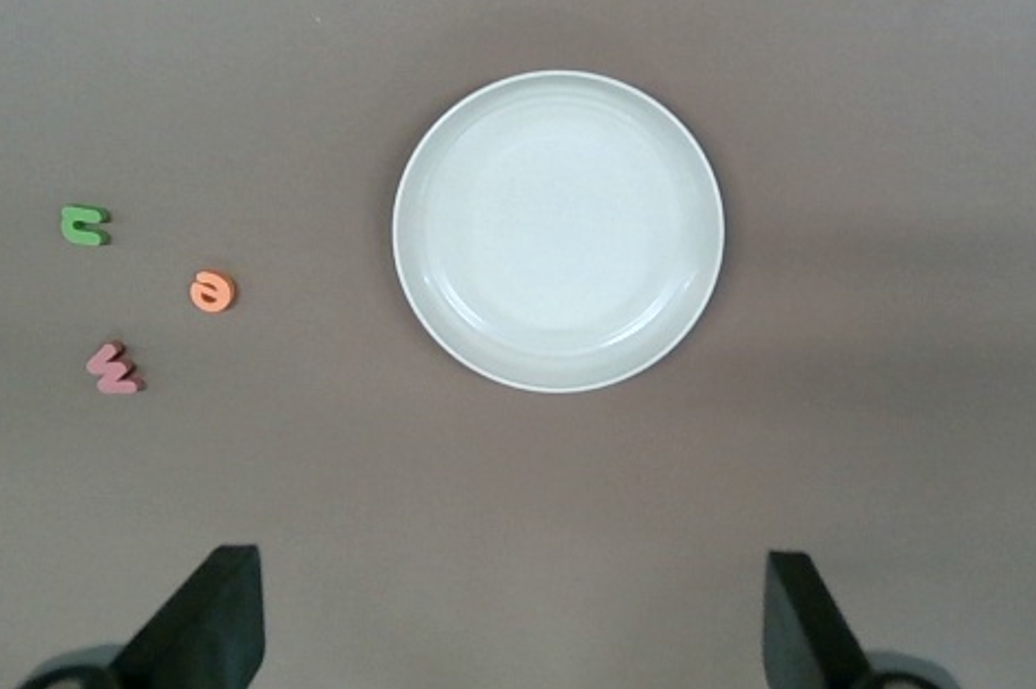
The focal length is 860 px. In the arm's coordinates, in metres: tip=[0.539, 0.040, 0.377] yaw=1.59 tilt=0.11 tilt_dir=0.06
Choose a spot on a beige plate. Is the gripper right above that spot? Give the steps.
Beige plate: pixel (557, 228)
Spot straight below the gripper: (550, 217)
Gap right in the picture ~ 0.004 m
Gap up in the picture ~ -0.008 m
Picture right, in the arm's axes = (cos(yaw), sin(yaw)) = (cos(1.59), sin(1.59)) = (-0.019, 1.000)
Picture up, in the arm's axes = (-sin(yaw), cos(yaw)) = (-1.000, -0.019)
Move = gap right * picture right + gap up * picture up = 0.004 * (-0.019, 1.000) + (-0.008) * (-1.000, -0.019) = (0.008, 0.004) m
New position = tip + move = (0.539, 0.040) + (0.008, 0.004) = (0.547, 0.044) m
Distance to move = sqrt(0.008**2 + 0.004**2) = 0.009 m
Lined up (within 0.02 m)? 0.009 < 0.02, so yes
